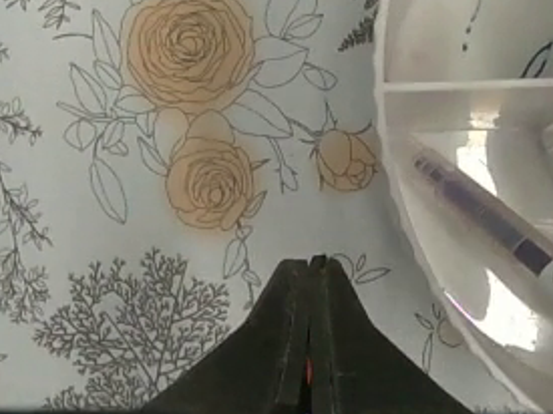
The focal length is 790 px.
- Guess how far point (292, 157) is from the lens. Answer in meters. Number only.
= 0.230
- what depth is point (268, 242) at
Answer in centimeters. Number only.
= 23.1
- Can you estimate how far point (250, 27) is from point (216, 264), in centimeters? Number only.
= 7.0
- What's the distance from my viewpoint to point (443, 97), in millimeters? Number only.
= 146
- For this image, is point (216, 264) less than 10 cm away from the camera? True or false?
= False
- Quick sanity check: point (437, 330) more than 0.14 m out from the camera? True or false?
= True
